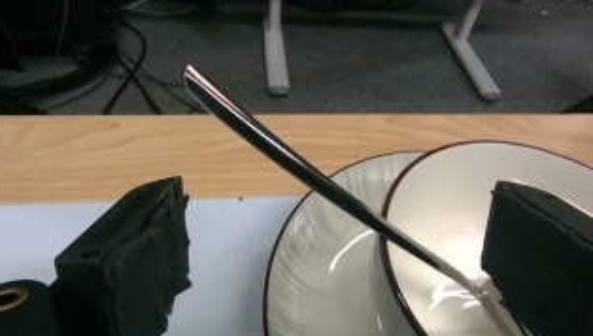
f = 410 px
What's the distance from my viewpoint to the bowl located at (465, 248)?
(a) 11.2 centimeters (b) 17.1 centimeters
(b)

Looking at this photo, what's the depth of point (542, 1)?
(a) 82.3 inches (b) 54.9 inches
(a)

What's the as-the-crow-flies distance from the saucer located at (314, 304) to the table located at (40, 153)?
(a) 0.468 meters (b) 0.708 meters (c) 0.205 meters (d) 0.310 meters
(c)

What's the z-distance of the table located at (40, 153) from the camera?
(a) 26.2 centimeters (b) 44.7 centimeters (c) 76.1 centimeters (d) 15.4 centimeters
(a)

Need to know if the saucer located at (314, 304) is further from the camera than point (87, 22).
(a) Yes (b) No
(b)

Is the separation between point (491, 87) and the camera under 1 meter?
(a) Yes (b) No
(b)

